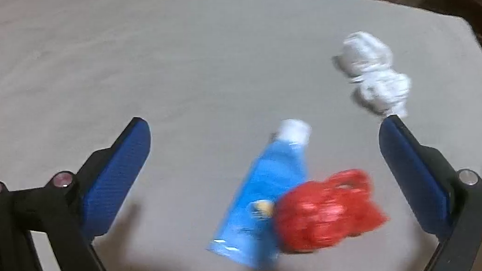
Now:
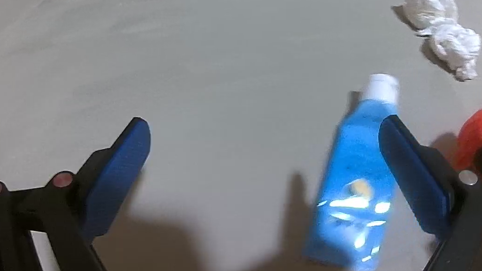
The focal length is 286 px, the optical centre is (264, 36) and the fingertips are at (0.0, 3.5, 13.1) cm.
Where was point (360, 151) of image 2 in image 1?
[269, 179]
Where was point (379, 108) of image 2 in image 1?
[286, 147]
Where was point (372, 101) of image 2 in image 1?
[281, 141]
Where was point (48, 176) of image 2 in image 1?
[48, 177]
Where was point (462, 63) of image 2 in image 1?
[387, 106]
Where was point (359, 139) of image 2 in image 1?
[269, 170]
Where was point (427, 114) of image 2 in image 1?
[341, 153]
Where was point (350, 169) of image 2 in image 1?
[258, 192]
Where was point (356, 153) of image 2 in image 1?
[265, 180]
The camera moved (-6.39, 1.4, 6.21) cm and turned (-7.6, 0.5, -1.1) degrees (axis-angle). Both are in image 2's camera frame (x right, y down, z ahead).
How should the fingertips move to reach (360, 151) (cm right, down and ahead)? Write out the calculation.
Match in image 1: (269, 179)
Lens distortion: too large to triangulate
Depth by eye: about 16.8 cm
Right of the camera: about 6.3 cm
Down from the camera: about 7.5 cm
From the fingertips = (right, down, depth) - fingertips = (6.3, 7.5, 16.8) - (0.0, 3.5, 13.1) = (6.3, 4.0, 3.7) cm
Between the fingers? no
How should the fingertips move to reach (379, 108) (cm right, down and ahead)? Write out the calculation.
Match in image 1: (286, 147)
Lens distortion: too large to triangulate
Depth by eye: about 18.0 cm
Right of the camera: about 7.9 cm
Down from the camera: about 4.9 cm
From the fingertips = (right, down, depth) - fingertips = (7.9, 4.9, 18.0) - (0.0, 3.5, 13.1) = (7.9, 1.4, 4.9) cm
Between the fingers? no
